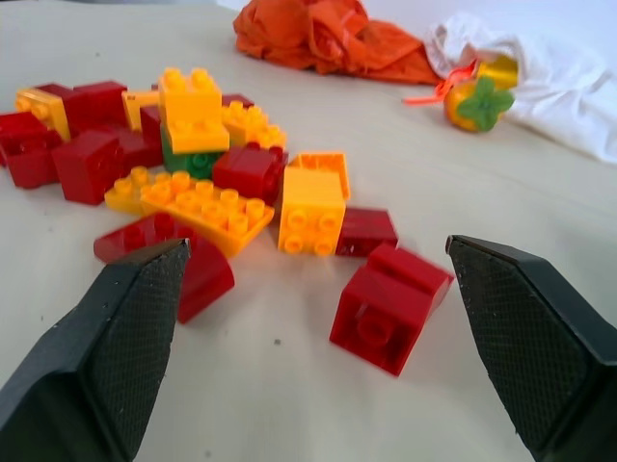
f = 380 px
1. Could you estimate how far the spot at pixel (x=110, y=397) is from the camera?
6.1 cm
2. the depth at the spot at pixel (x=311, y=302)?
18.3 cm
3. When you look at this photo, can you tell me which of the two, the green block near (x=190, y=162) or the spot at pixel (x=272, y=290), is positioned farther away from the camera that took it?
the green block near (x=190, y=162)
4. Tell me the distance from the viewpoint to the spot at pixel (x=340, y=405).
14.2 cm
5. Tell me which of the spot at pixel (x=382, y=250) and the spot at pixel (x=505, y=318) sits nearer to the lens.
the spot at pixel (x=505, y=318)
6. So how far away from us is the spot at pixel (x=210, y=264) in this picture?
15.8 cm
